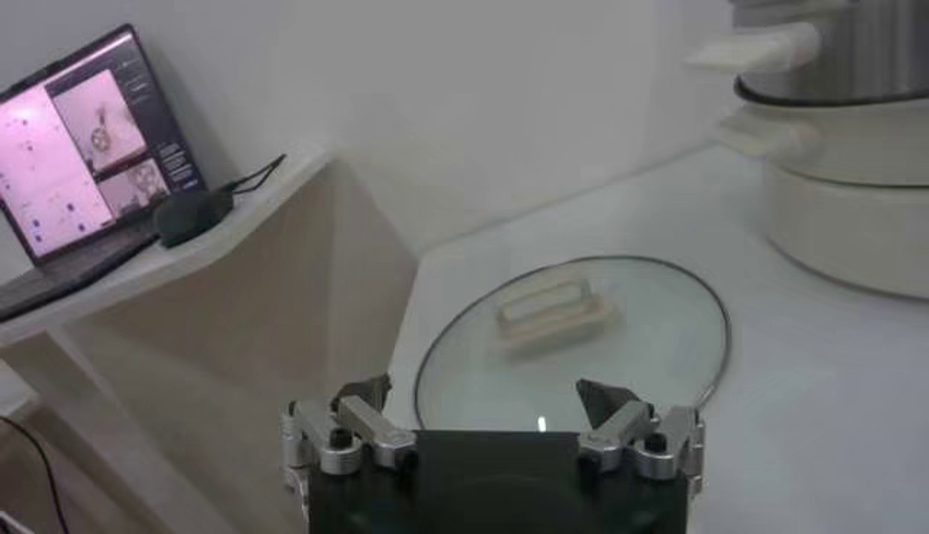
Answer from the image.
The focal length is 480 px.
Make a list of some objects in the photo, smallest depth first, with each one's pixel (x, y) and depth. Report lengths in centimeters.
1. white electric pot: [862, 144]; 29.0 cm
2. white electric pot: [876, 237]; 31.6 cm
3. glass pot lid: [513, 360]; 43.9 cm
4. black computer mouse: [182, 216]; 47.8 cm
5. laptop: [90, 141]; 68.2 cm

